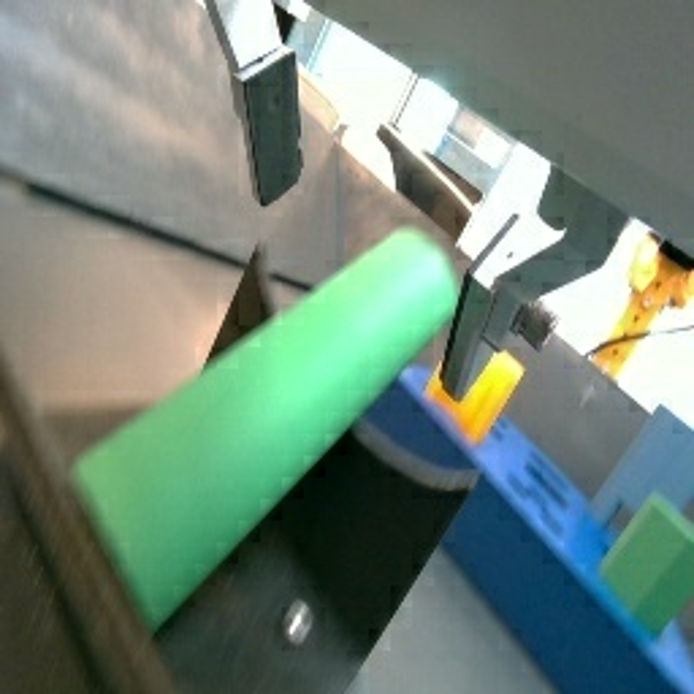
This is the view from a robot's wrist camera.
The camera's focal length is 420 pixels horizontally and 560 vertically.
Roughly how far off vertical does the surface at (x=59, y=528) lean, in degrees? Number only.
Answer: 45
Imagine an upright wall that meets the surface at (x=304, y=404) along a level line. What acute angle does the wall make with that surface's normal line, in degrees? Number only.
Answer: 45
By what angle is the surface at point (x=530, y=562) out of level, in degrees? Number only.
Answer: 89
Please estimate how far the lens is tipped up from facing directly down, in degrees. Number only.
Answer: 76
